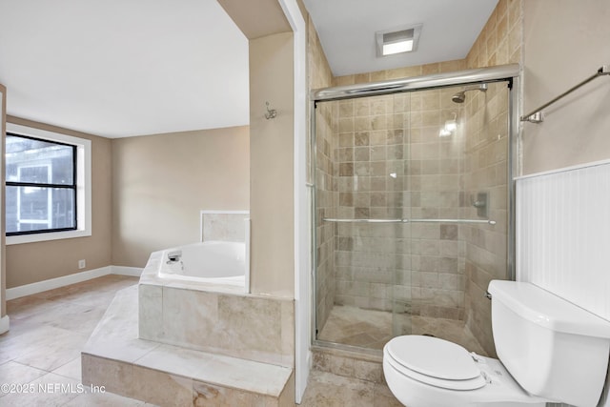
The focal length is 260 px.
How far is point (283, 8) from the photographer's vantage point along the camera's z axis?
50.6 inches

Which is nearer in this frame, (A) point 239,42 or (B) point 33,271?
(A) point 239,42

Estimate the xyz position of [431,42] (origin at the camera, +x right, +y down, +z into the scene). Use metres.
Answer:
(0.99, -1.26, 2.01)

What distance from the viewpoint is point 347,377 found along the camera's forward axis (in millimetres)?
1640

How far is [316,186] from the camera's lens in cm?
185

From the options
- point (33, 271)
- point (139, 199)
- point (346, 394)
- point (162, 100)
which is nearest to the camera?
point (346, 394)

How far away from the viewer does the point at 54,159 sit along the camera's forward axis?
143 inches

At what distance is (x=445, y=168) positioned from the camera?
77.5 inches

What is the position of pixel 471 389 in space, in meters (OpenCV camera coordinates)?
(0.68, 0.76, 1.04)

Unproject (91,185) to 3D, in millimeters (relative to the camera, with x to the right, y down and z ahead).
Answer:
(-3313, -282, 3986)

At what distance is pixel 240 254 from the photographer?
3.37m

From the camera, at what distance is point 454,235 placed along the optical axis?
6.81 ft

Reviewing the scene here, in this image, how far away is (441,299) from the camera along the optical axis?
6.84 feet

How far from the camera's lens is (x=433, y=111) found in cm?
192

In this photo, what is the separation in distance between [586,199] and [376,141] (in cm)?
134

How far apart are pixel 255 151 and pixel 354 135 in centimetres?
107

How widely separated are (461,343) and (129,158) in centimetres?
491

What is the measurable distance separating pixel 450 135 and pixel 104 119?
4006 millimetres

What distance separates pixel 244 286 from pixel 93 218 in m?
3.86

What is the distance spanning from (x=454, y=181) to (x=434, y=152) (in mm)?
265

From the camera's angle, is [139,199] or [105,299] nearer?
[105,299]

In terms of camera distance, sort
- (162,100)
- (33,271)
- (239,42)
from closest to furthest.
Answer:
1. (239,42)
2. (162,100)
3. (33,271)

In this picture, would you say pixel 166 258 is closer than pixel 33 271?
Yes
